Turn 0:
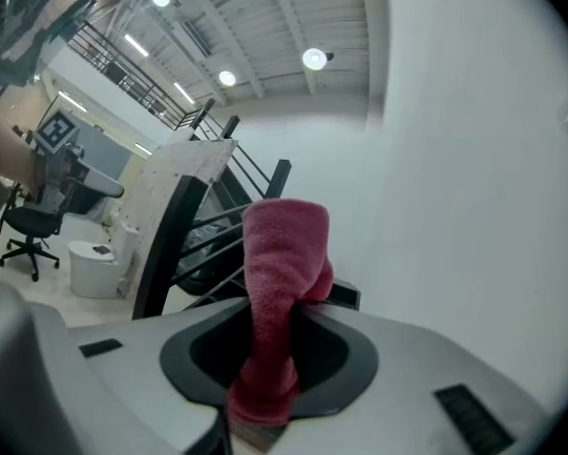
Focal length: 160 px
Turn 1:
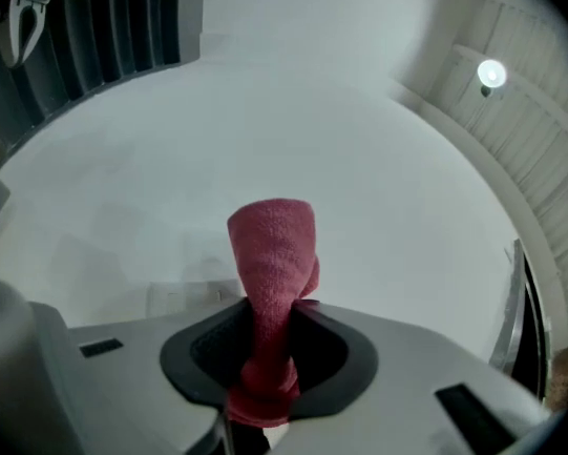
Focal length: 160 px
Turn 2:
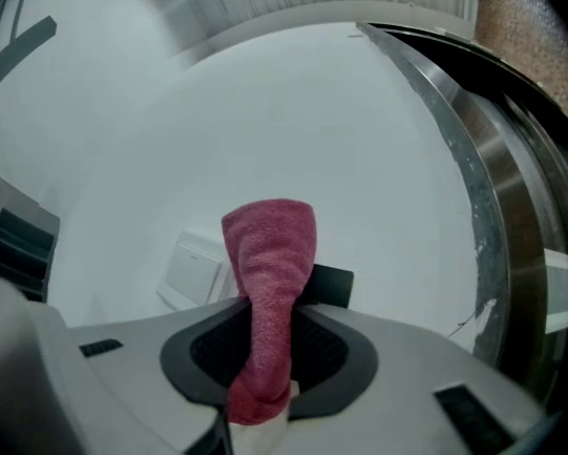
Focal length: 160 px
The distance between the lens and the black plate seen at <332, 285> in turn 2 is 0.11 m.
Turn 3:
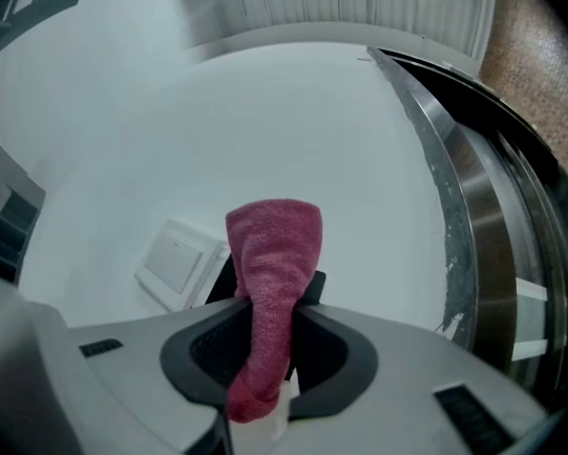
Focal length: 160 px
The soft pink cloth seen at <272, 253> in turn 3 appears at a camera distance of 0.10 m.
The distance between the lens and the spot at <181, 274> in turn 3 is 0.13 m.
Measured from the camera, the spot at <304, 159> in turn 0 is 3.16 m away.
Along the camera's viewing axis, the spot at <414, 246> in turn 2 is 0.11 m out.
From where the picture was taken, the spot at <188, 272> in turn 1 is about 0.12 m away.
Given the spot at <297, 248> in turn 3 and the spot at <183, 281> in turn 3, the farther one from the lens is the spot at <183, 281> in turn 3.
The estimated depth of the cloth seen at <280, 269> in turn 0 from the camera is 0.10 m.
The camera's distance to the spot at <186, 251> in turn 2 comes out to 0.15 m.
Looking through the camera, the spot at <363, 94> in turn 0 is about 3.24 m away.
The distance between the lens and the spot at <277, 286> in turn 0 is 0.09 m.
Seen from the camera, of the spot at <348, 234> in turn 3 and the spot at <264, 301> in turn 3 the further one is the spot at <348, 234> in turn 3.
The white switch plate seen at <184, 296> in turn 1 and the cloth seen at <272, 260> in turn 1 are 0.08 m apart.
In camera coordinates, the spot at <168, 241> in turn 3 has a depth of 0.14 m.
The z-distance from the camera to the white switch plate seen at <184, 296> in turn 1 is 0.11 m.
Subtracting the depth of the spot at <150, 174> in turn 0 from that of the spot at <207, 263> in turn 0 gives -0.20 m.
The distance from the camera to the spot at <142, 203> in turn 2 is 0.21 m.
